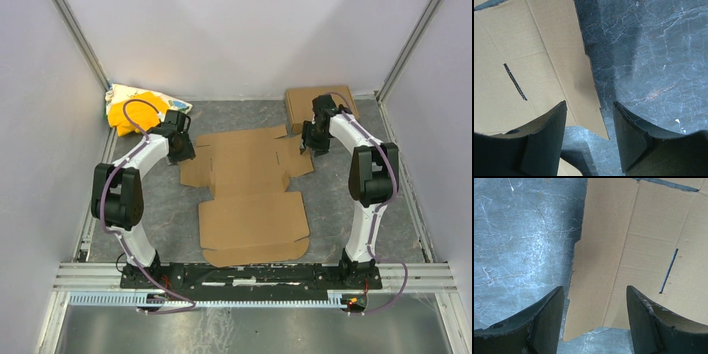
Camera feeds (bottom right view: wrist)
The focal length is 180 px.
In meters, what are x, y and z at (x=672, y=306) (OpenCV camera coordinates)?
(0.107, 0.054, 0.228)

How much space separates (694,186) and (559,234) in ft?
0.48

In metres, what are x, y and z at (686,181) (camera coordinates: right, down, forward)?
(0.096, -0.084, 0.172)

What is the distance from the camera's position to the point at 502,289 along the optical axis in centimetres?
20.5

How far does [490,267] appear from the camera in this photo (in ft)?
0.64

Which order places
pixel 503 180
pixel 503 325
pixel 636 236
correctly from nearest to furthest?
pixel 503 325 → pixel 503 180 → pixel 636 236

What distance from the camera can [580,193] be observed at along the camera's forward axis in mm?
172

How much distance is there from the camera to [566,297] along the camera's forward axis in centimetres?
21.2

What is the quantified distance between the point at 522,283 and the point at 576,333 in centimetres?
8.5

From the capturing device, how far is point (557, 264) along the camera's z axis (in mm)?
197

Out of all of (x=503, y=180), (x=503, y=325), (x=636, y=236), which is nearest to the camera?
(x=503, y=325)

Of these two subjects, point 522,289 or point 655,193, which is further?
point 522,289

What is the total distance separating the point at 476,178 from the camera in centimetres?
16.2

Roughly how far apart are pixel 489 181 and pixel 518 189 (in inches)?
1.02

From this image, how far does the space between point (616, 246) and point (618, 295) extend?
6.2 cm

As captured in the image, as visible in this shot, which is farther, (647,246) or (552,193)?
(647,246)

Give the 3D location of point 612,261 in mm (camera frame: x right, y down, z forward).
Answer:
(24, -5, 200)

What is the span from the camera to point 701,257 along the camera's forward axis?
204 mm

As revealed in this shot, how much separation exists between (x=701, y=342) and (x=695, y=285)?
7.94 inches

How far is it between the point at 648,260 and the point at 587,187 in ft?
0.34

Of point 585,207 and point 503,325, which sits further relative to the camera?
point 585,207

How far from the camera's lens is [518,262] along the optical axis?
0.637 ft

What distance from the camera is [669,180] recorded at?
17.1 centimetres
